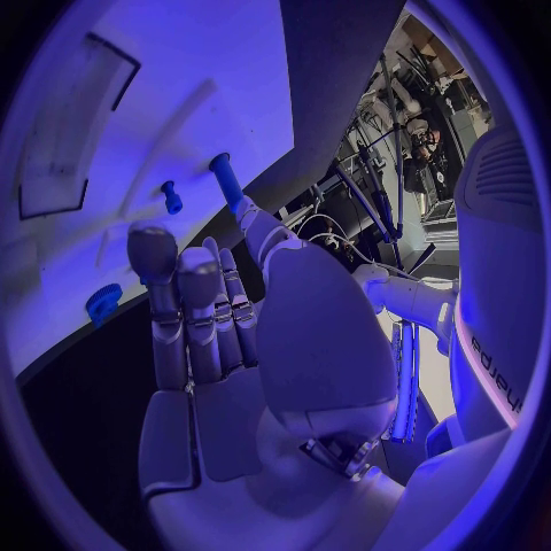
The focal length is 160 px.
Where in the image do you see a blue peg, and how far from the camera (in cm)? (224, 179), 11.9 cm
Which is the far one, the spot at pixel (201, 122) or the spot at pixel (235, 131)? The spot at pixel (235, 131)
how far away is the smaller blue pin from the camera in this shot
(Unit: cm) 10.1 cm
